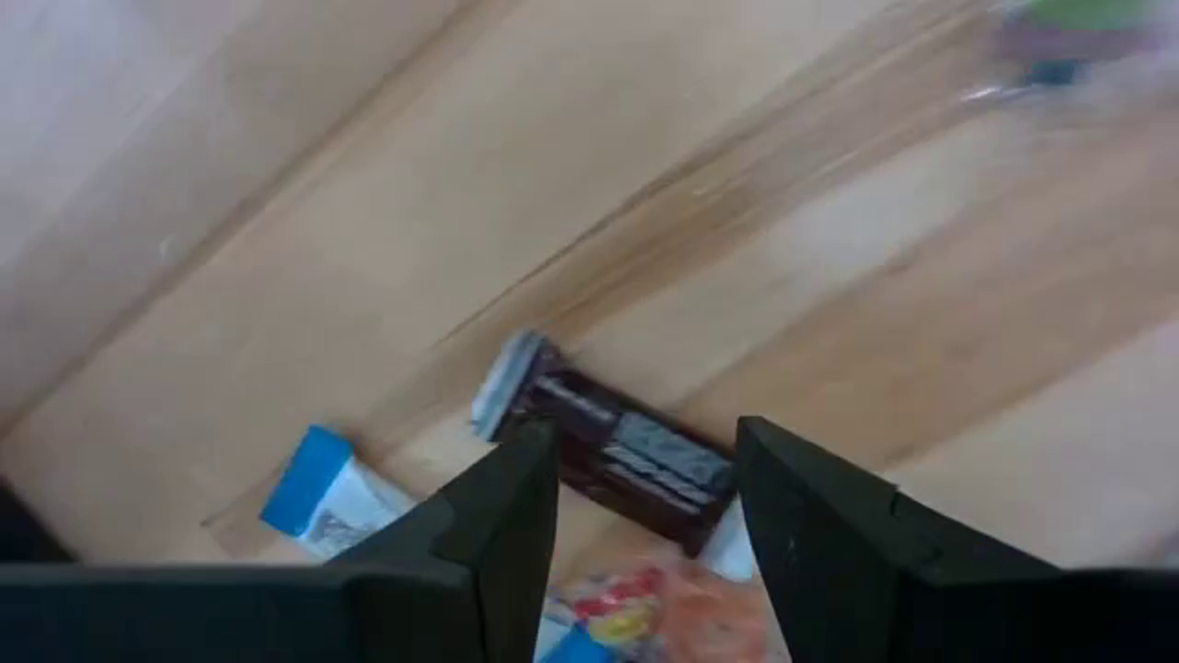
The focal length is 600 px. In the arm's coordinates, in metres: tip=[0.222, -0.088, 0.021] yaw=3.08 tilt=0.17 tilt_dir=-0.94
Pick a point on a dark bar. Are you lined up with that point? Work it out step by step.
Dark bar: at (618, 459)
Going straight down, the gripper lands at: (653, 389)
Error right in the image ~ -0.008 m
Error up in the image ~ -0.016 m
Image right, in the arm's axes = (cos(yaw), sin(yaw)) = (cos(3.08), sin(3.08)) = (-0.998, 0.062)
Image up, in the arm's axes = (-sin(yaw), cos(yaw)) = (-0.062, -0.998)
Move = error right * image right + error up * image up = -0.008 * (-0.998, 0.062) + (-0.016) * (-0.062, -0.998) = (0.009, 0.015) m
New position = tip + move = (0.222, -0.088) + (0.009, 0.015) = (0.231, -0.073) m
Distance to move = sqrt(0.009**2 + 0.015**2) = 0.017 m
Lined up (within 0.02 m)? 0.017 < 0.02, so yes
